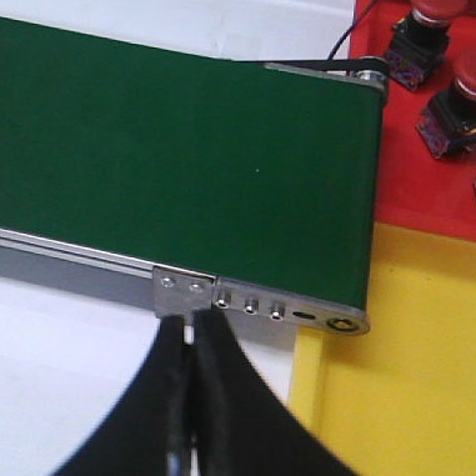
**Question:** If the robot shifts sideways to the camera's right, does it go toward or away from the yellow tray seen at [466, 384]?
**Answer:** toward

**Question:** What sign is the red tray seen at [416, 176]'s horizontal offset from centre if leftward counts as positive, positive or negative?
**Answer:** negative

